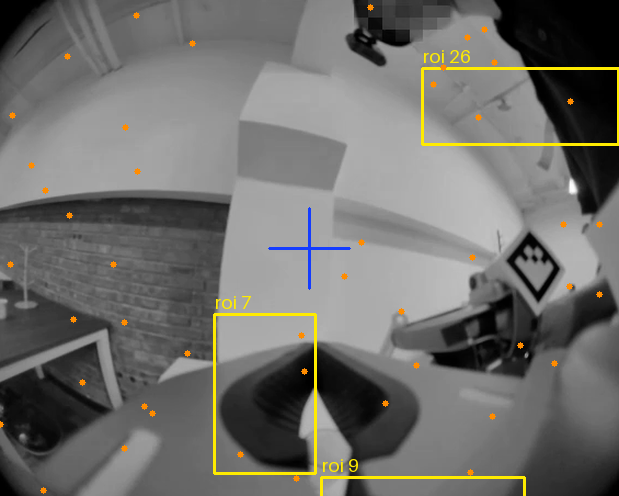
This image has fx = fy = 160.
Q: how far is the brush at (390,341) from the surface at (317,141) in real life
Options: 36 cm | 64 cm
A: 64 cm
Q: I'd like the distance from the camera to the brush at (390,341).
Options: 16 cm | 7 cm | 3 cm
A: 16 cm
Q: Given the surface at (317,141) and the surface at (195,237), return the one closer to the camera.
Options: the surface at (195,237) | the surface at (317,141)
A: the surface at (317,141)
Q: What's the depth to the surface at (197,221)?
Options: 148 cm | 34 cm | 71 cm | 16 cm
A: 71 cm
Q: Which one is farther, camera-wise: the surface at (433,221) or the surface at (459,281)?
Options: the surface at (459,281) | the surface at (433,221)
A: the surface at (459,281)
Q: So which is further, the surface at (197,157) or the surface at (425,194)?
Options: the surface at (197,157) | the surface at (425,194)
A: the surface at (425,194)
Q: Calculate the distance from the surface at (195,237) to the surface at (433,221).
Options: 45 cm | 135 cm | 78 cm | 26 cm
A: 135 cm
